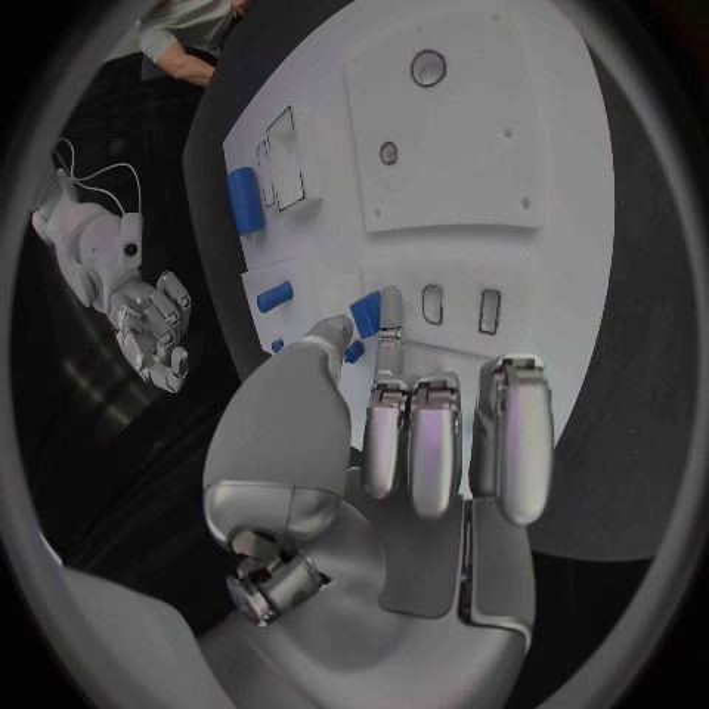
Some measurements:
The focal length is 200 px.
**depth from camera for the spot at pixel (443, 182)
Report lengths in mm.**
91 mm

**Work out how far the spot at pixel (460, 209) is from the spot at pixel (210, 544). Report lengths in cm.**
72.2 cm

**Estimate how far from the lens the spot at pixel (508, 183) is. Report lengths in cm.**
7.2 cm

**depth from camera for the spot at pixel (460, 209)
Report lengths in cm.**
9.2 cm

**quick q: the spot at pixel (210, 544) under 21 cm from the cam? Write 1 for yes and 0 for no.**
0

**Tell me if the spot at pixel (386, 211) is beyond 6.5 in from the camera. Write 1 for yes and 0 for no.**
0

